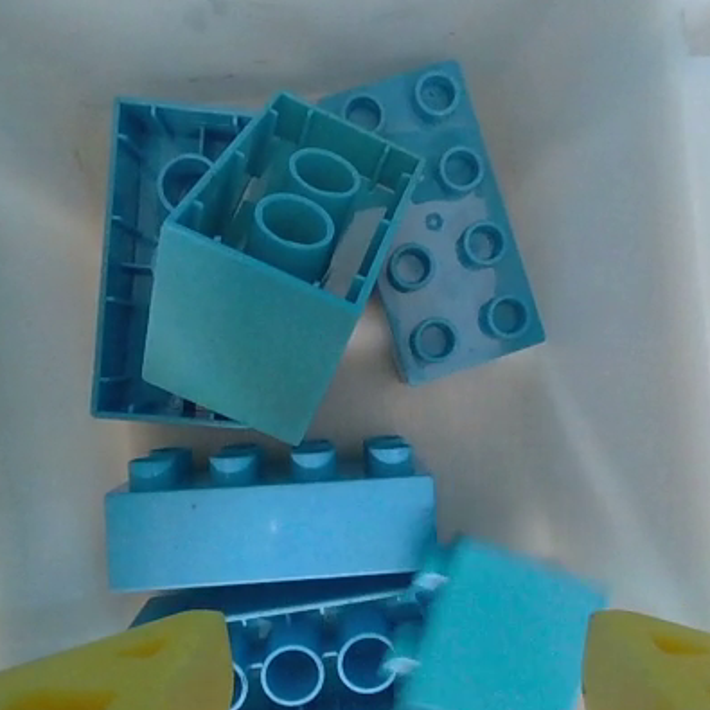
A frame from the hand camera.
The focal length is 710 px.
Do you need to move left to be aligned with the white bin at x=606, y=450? no
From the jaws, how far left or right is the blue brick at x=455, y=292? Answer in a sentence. To be in line with the blue brick at x=455, y=292, the fingertips should slide 0.4 in right.
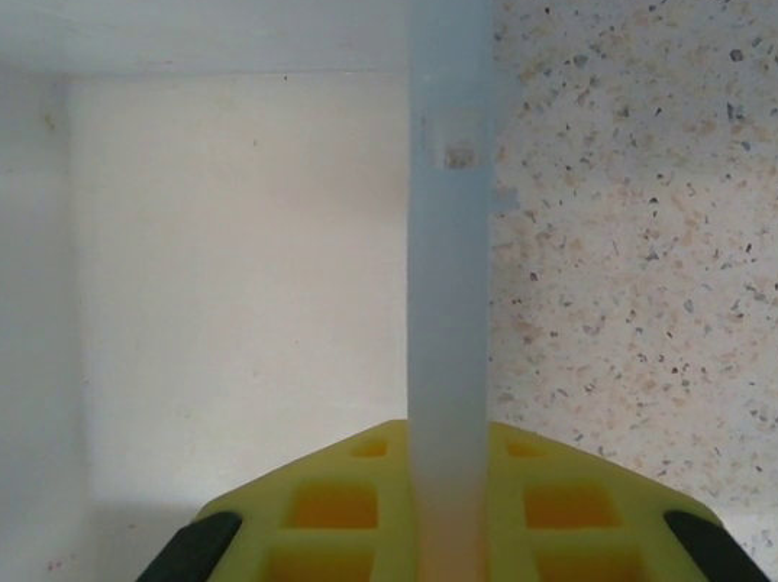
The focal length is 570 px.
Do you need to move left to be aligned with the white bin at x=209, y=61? yes
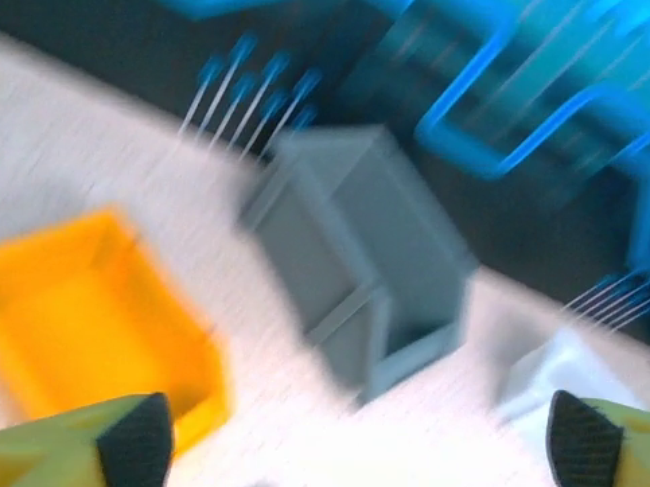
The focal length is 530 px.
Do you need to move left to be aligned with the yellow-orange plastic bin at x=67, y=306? yes
